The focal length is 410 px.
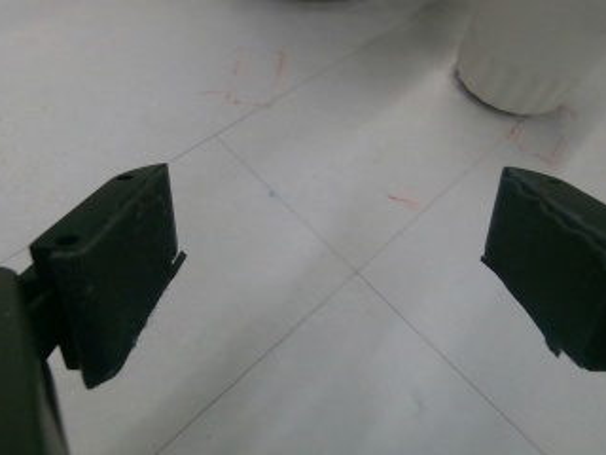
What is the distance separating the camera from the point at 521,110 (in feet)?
0.685

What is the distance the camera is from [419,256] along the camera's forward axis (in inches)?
6.69

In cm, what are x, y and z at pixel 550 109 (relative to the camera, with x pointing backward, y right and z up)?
(-20.8, 12.6, 6.1)

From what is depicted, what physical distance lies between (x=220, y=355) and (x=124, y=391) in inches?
1.29

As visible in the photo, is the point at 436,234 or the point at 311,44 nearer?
the point at 436,234

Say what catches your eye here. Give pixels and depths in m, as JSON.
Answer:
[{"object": "cup", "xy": [536, 50], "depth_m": 0.179}]

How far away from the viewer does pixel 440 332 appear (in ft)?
0.506

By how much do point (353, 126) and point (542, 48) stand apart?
0.089 meters

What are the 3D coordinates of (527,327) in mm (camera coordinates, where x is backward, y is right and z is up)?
(-158, 87, -39)

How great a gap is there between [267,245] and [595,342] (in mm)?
118

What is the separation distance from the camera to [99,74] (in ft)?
0.681

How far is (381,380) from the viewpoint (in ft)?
0.473

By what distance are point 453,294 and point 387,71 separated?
0.428 ft

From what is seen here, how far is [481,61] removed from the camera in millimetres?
201

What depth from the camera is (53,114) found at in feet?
0.632

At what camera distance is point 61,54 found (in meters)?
0.213

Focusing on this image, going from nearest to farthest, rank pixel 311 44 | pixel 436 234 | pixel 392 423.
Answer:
1. pixel 392 423
2. pixel 436 234
3. pixel 311 44

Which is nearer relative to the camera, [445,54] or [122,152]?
[122,152]
